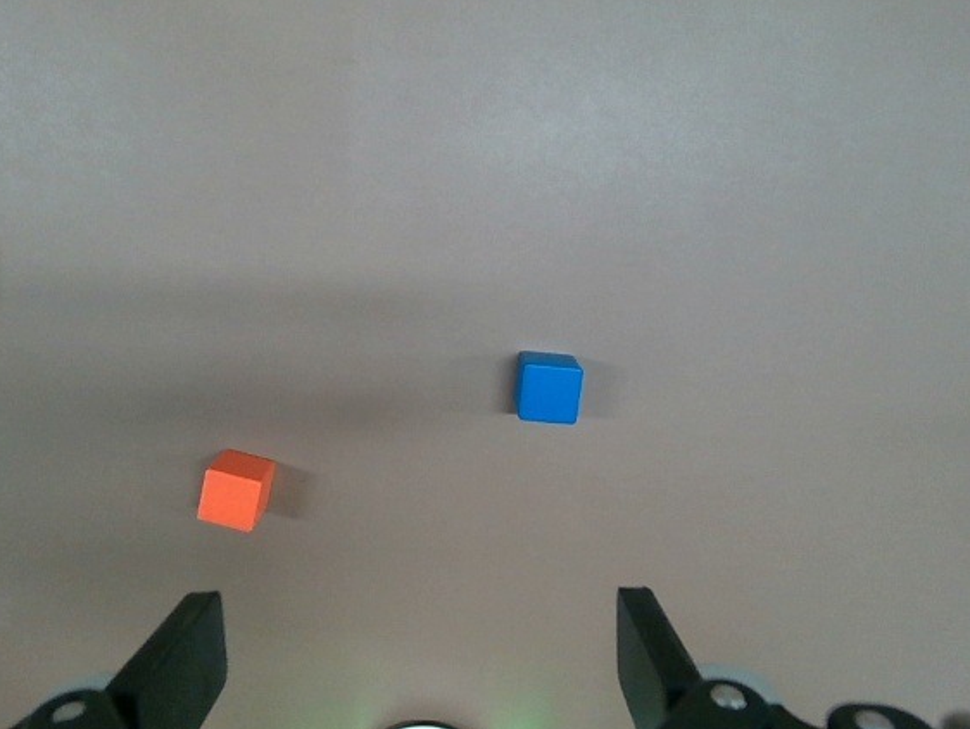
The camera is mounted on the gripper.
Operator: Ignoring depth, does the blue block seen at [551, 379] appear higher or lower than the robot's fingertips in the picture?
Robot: higher
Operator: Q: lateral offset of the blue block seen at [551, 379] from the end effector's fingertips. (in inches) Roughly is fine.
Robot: 3 to the right
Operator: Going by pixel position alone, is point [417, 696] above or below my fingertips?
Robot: below
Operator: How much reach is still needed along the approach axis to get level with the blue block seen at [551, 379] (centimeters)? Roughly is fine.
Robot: 39
